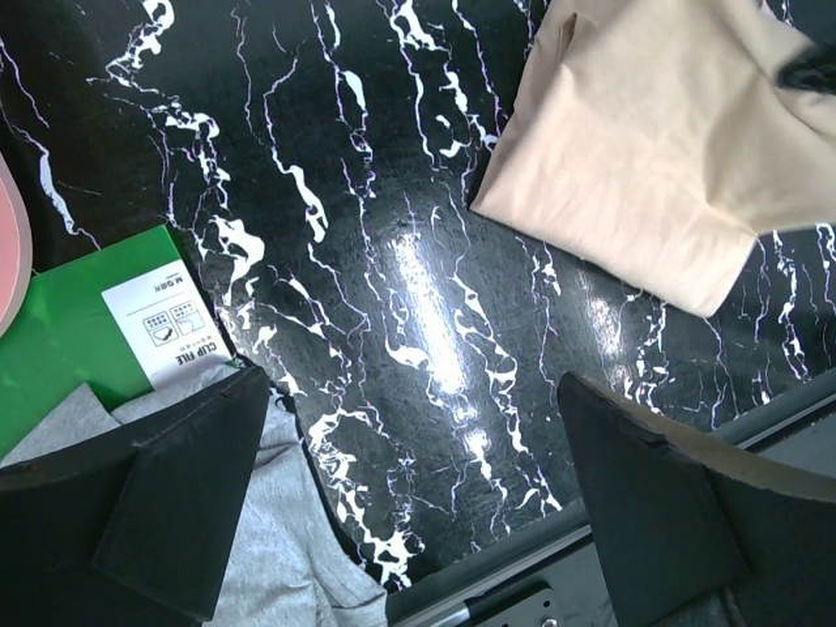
Is the tan t-shirt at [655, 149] further left than the gripper is?
Answer:
No
Determine the axial distance between the fingertips and the tan t-shirt. Measure in inches. Roughly is fine.
Answer:
Along where the gripper points, the separation between its tips and the tan t-shirt is 10 in.
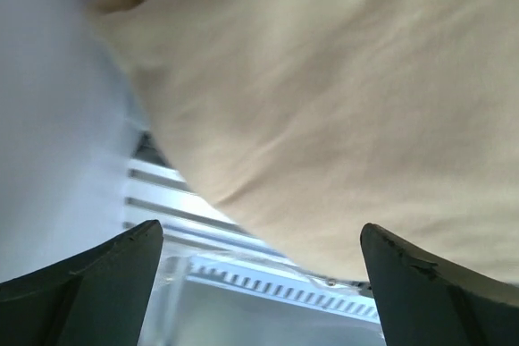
Is the tan t-shirt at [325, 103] further left than the gripper is?
Answer:
No
Determine the axial distance between the fingertips and the tan t-shirt. Measure in inches. Roughly is fine.
Answer:
Along where the gripper points, the separation between its tips and the tan t-shirt is 2 in.
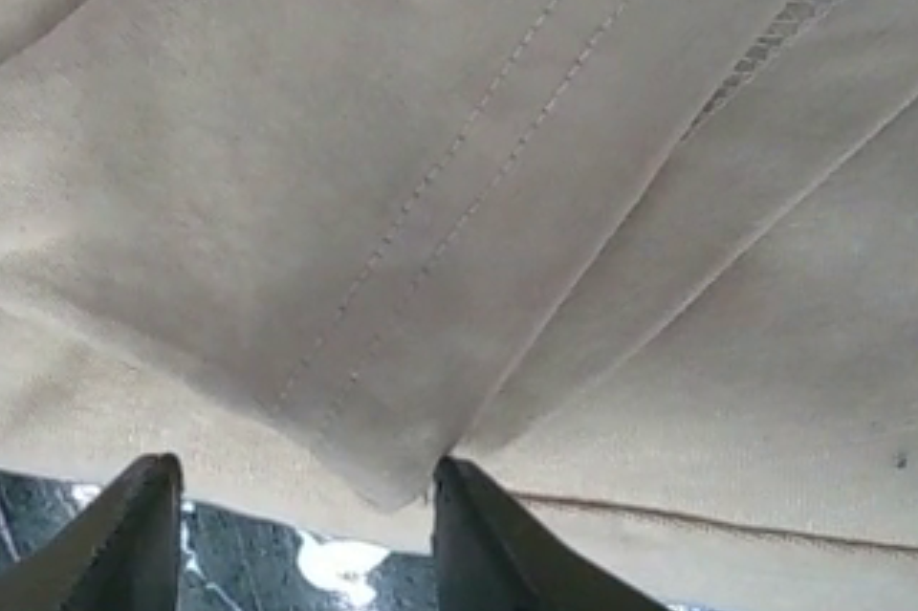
Is the cloth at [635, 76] further left than the gripper is?
Answer:
No
Determine the axial distance between the fingertips and the cloth. Measure in inches. Roughly is fine.
Answer:
Along where the gripper points, the separation between its tips and the cloth is 1 in.
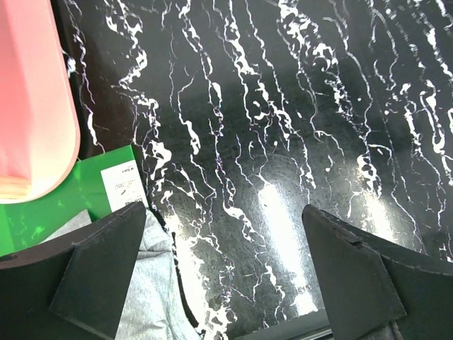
Is the white label further left than the gripper is?
Answer:
Yes
Determine the axial distance between the fingertips and the white label. Measure in inches. Roughly is fine.
Answer:
Along where the gripper points, the separation between its tips and the white label is 6 in.
